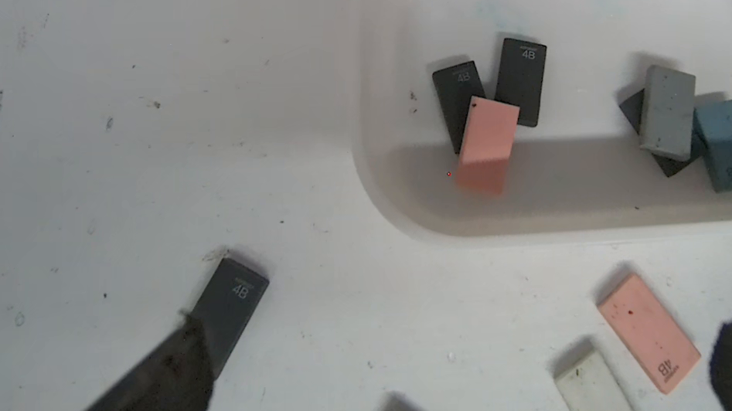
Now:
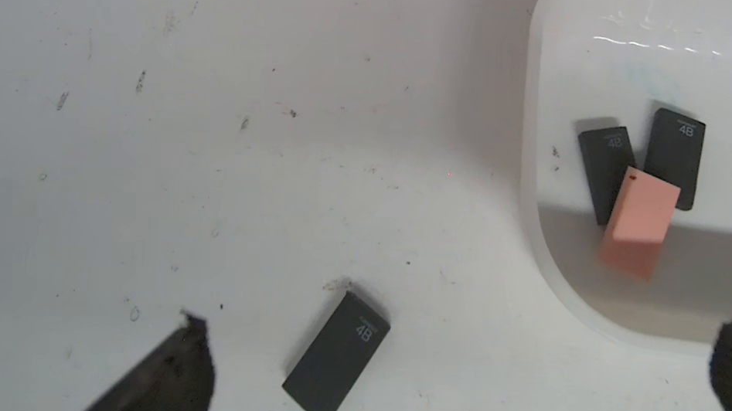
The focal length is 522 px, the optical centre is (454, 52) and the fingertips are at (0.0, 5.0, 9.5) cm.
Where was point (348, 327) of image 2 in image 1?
[225, 289]
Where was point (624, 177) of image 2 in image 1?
[469, 107]
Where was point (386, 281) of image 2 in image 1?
[262, 242]
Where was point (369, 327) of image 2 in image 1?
[246, 285]
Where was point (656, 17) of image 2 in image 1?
out of view
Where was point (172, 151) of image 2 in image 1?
[39, 161]
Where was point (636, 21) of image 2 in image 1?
out of view
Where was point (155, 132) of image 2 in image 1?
[19, 147]
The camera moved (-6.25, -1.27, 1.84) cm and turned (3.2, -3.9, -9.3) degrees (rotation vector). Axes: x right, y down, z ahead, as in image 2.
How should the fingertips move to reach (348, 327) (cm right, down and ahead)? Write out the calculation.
In image 1: (225, 289)
Lens distortion: small
Without the rotation = (225, 289) rotated by (-3.2, 3.9, 9.3) degrees = (224, 280)
Parallax in x = 224 - 348 = -124 px
Pixels from centre = 224 - 454 = -230 px
Depth = (focal length * move right - pixels from centre * move ahead) / parallax = (522 * (-6.25) - (-230) * 1.84) / (-124) = (-3262.5 - (-423.2)) / (-124) = -2839.3 / (-124) = 22.9 cm
Right of the camera: about -4.6 cm
Down from the camera: about 11.3 cm
From the fingertips = (right, down, depth) - fingertips = (-4.6, 11.3, 22.9) - (0.0, 5.0, 9.5) = (-4.6, 6.3, 13.4) cm
If I closed now, would that point be between the fingertips? no
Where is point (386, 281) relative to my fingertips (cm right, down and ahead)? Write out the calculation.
In image 1: (262, 242)
Lens distortion: small
Without the rotation = (262, 242) rotated by (-3.2, 3.9, 9.3) degrees = (268, 240)
Parallax in x = 268 - 386 = -118 px
Pixels from centre = 268 - 454 = -186 px
Depth = (focal length * move right - pixels from centre * move ahead) / parallax = (522 * (-6.25) - (-186) * 1.84) / (-118) = (-3262.5 - (-342.24)) / (-118) = -2920.26 / (-118) = 24.7 cm
Right of the camera: about -3.2 cm
Down from the camera: about 10.2 cm
From the fingertips = (right, down, depth) - fingertips = (-3.2, 10.2, 24.7) - (0.0, 5.0, 9.5) = (-3.2, 5.2, 15.2) cm
If I closed now, would that point be between the fingertips? no
